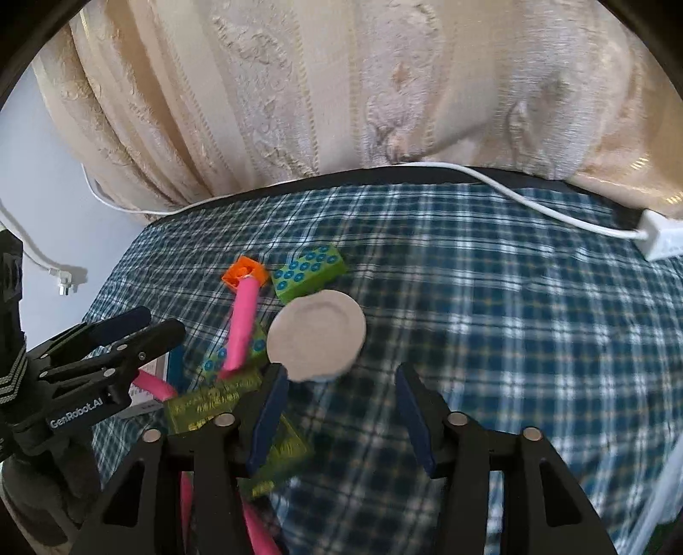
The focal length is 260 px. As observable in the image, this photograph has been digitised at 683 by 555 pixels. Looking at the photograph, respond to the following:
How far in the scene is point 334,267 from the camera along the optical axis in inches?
8.20

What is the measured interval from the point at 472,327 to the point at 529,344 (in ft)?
0.139

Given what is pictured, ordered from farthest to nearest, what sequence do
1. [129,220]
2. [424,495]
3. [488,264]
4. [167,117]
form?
[129,220], [167,117], [488,264], [424,495]

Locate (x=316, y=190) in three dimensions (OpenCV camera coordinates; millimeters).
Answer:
(-36, -145, 325)

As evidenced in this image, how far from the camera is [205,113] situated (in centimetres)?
26.1

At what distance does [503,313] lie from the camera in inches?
6.08

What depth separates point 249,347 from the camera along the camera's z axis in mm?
163

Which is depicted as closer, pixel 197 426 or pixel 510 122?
pixel 197 426

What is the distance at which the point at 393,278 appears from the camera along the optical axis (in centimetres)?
19.8

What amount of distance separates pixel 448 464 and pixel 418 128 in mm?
299

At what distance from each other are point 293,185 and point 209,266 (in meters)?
0.170

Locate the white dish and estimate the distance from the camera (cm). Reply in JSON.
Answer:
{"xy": [317, 339], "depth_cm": 16.2}

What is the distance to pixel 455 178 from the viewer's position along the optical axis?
0.257 m

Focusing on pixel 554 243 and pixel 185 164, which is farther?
pixel 185 164

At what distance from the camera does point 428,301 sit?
7.00 inches

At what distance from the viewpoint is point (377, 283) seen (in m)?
0.200

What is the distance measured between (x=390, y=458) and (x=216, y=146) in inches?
17.29

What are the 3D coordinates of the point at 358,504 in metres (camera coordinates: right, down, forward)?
(0.008, 0.111, 0.111)
